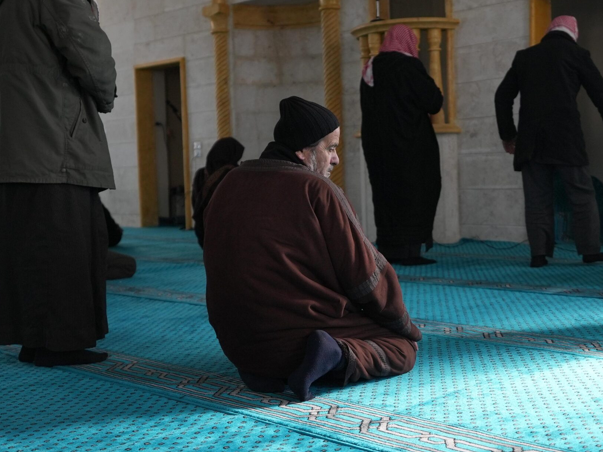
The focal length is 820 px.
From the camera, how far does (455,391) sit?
2.26m

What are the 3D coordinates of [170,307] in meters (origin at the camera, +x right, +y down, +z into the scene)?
(-0.62, 0.39, 3.94)

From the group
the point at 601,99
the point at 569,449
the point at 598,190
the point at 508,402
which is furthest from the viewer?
the point at 598,190

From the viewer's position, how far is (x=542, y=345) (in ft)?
9.14

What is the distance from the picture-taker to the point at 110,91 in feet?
9.01

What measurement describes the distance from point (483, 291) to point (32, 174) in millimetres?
2271

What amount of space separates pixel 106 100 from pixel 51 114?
0.63 feet

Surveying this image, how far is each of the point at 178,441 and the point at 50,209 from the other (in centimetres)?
101

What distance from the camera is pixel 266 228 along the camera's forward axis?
7.09 feet

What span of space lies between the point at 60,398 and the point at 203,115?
21.4 ft

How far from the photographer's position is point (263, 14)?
27.4 ft

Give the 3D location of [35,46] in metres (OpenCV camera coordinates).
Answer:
(-0.85, -0.57, 2.63)

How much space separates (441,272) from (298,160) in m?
2.63

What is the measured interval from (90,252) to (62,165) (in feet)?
1.03

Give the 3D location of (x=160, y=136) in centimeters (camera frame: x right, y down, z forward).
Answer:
(-166, -105, 969)

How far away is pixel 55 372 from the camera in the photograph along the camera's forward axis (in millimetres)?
2704

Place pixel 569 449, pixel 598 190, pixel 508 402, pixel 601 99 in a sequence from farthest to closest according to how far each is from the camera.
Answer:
pixel 598 190, pixel 601 99, pixel 508 402, pixel 569 449

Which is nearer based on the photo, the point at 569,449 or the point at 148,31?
the point at 569,449

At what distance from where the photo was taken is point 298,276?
2185mm

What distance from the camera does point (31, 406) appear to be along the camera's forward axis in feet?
7.59

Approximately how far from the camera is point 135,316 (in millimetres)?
3729

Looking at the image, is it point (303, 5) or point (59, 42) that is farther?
point (303, 5)
